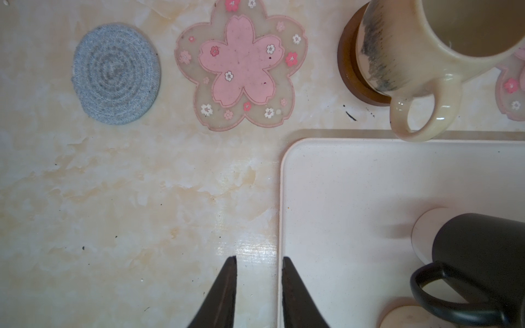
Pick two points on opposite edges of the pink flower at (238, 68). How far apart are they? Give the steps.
Real size ≈ 9.6 cm
Edge pixels: (212, 93), (275, 36)
Size in pixels = sqrt((275 - 212)^2 + (93 - 36)^2) = 85 px
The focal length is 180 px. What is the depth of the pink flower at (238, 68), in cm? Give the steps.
Distance from the camera = focal length * real size / size in pixels = 180 * 9.6 / 85 = 20.3 cm
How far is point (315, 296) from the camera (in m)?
0.224
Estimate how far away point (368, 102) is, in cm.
21.3
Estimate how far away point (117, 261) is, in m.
0.231
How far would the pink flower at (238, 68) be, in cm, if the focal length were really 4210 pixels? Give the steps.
Distance from the camera = focal length * real size / size in pixels = 4210 * 9.6 / 85 = 475.5 cm
